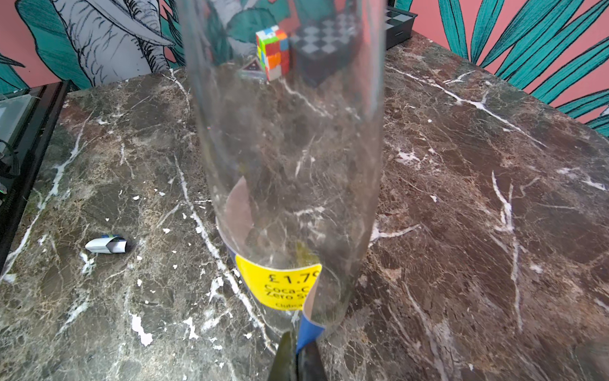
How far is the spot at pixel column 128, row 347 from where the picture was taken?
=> The distance from the camera to the spot at pixel column 128, row 347 is 19.5 cm.
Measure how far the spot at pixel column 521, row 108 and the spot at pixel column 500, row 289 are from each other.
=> distance from the spot at pixel column 521, row 108 to the spot at pixel column 500, row 289 is roughly 28.1 cm
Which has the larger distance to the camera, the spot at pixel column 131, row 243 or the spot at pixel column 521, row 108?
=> In this photo, of the spot at pixel column 131, row 243 and the spot at pixel column 521, row 108, the more distant one is the spot at pixel column 521, row 108.
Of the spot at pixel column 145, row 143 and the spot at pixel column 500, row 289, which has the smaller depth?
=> In the comparison between the spot at pixel column 145, row 143 and the spot at pixel column 500, row 289, the closer to the camera is the spot at pixel column 500, row 289.
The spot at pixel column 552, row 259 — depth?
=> The distance between the lens and the spot at pixel column 552, row 259 is 23.4 cm.
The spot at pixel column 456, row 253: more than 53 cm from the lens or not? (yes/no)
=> No
